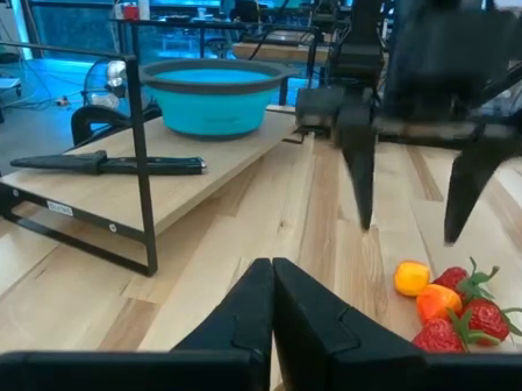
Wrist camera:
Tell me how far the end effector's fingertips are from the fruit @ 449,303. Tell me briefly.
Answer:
8.9 inches, roughly.
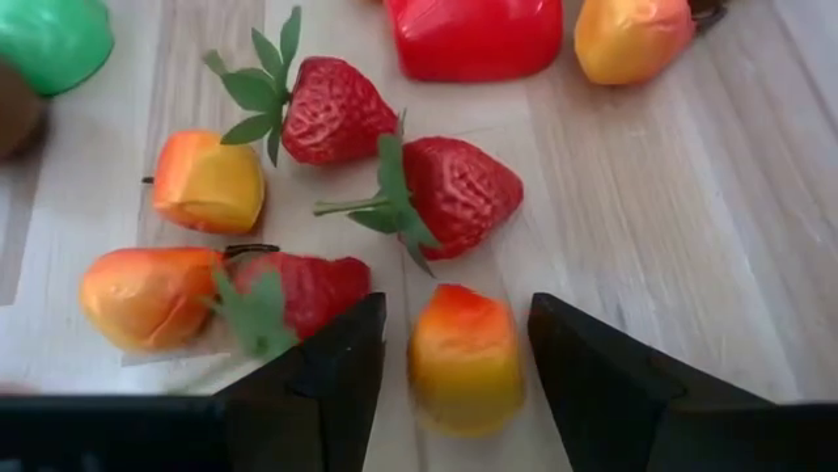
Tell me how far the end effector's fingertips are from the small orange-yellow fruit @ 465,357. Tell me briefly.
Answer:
0.9 inches, roughly.
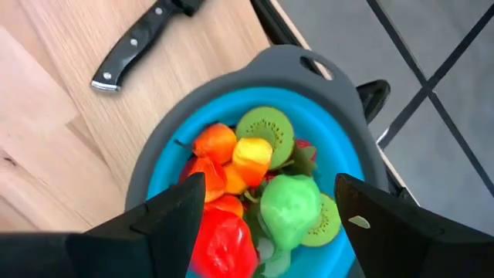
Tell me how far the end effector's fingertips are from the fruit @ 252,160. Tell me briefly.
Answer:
2.6 inches, roughly.
